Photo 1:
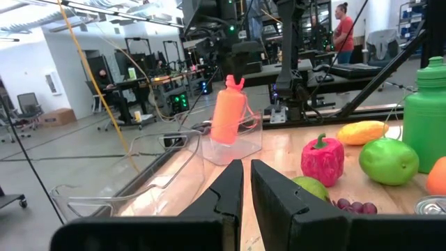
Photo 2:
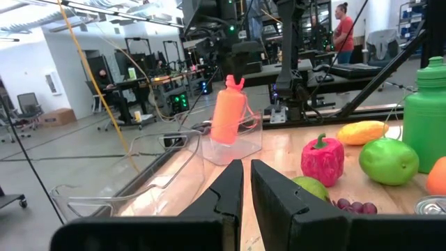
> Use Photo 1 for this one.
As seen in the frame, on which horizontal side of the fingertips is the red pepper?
Right
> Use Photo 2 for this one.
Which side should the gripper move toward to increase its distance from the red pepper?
Left
